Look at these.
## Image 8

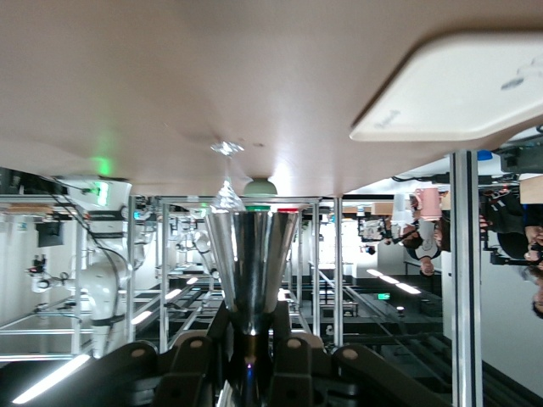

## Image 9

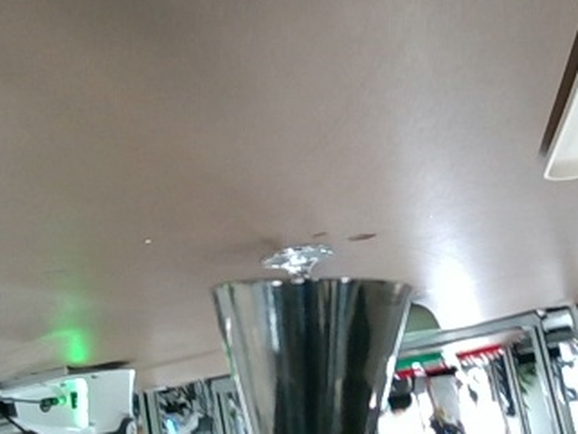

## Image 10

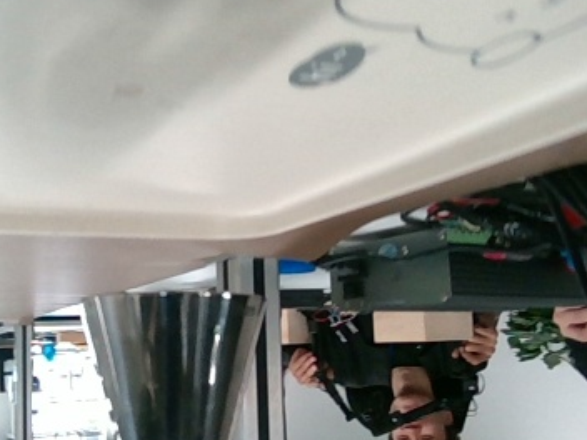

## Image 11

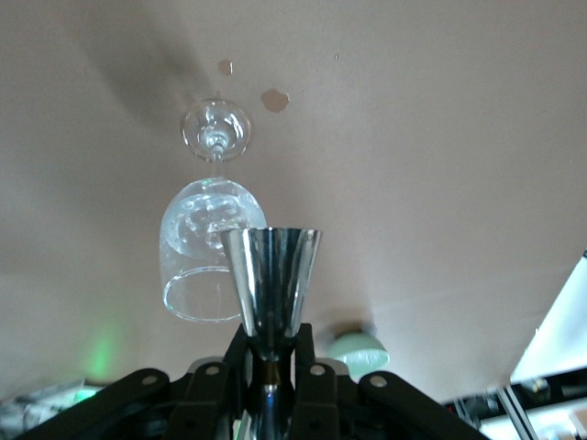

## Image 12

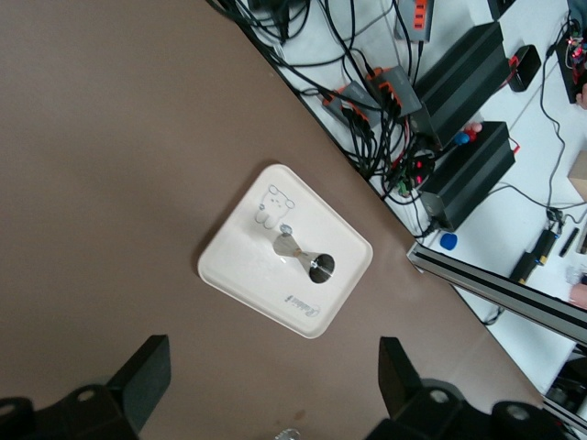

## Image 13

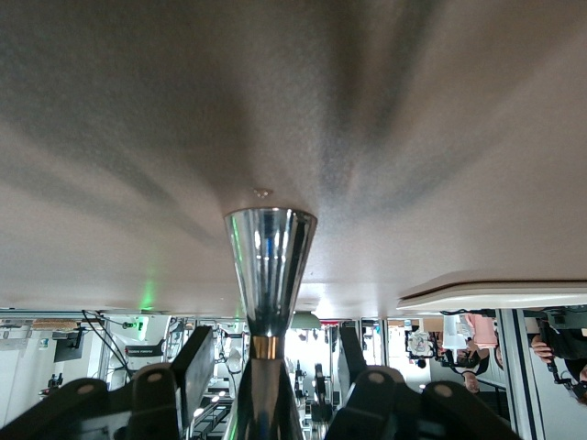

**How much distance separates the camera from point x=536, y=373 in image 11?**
It's 1.153 meters away.

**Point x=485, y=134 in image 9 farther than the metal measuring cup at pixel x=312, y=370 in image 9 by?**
Looks like 0.306 meters.

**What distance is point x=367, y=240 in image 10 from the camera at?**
About 0.521 meters from the camera.

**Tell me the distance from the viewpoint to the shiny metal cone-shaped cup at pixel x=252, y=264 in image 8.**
0.127 meters.

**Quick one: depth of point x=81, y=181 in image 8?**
Somewhere near 1.101 meters.

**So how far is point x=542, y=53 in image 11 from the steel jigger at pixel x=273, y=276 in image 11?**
Somewhere around 0.385 meters.

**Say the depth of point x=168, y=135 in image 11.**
About 0.353 meters from the camera.

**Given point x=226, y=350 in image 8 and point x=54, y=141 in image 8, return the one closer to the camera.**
Point x=226, y=350 in image 8, it seems.

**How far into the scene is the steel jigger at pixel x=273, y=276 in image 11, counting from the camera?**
That's 0.123 meters.

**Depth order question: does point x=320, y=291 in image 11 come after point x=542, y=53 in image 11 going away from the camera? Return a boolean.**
True

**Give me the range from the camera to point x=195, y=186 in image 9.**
I'd estimate 0.435 meters.

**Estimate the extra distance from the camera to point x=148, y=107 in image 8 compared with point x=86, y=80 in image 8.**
0.085 meters, approximately.

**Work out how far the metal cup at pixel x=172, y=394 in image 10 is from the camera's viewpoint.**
Around 0.120 meters.

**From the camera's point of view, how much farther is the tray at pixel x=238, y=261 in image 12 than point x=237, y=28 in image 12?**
The tray at pixel x=238, y=261 in image 12 is farther by 0.091 meters.

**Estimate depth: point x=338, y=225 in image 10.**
0.408 meters or so.

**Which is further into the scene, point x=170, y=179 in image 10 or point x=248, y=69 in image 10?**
The farther one is point x=170, y=179 in image 10.

